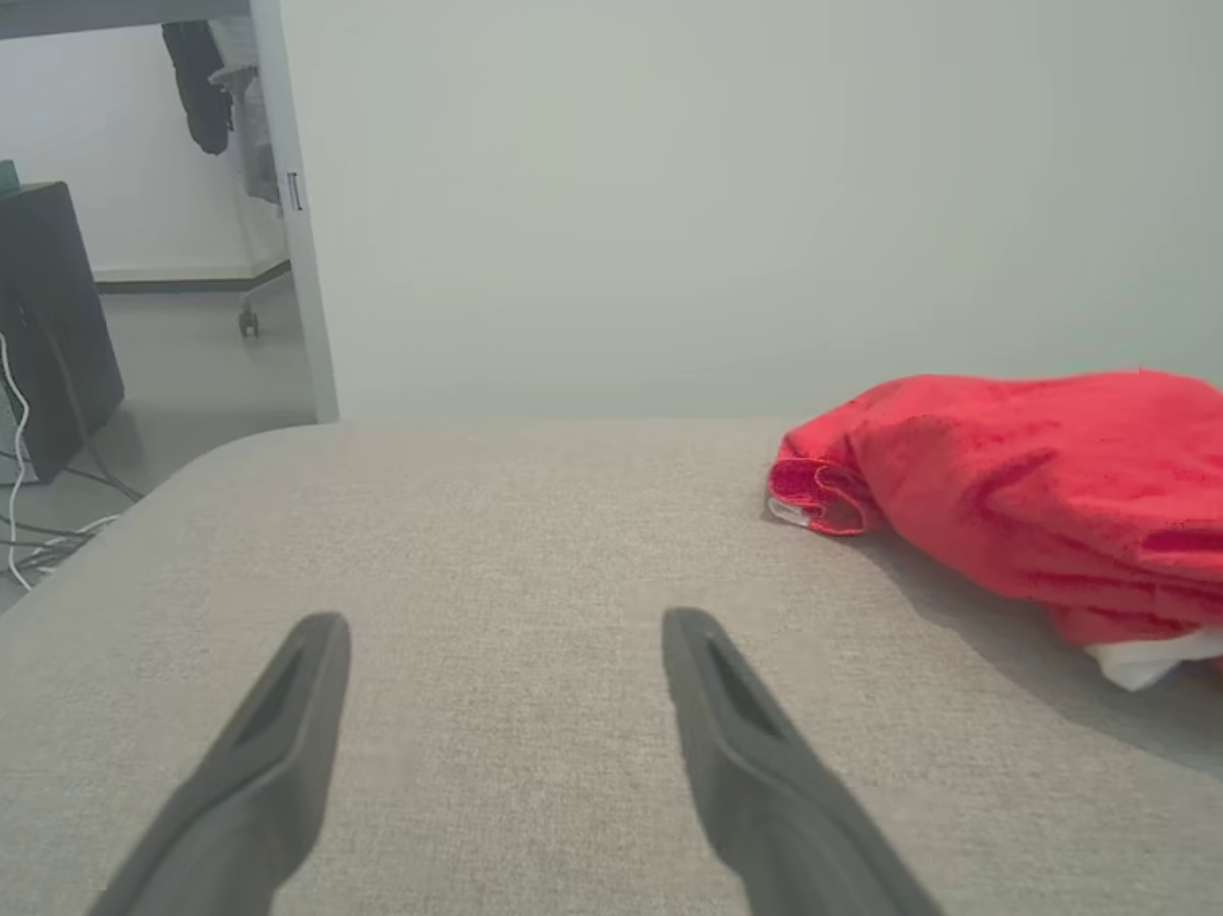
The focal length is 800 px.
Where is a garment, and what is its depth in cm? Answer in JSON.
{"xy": [1099, 502], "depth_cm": 24.6}
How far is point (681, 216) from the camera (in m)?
0.76
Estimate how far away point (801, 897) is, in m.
0.07
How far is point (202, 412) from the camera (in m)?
1.88
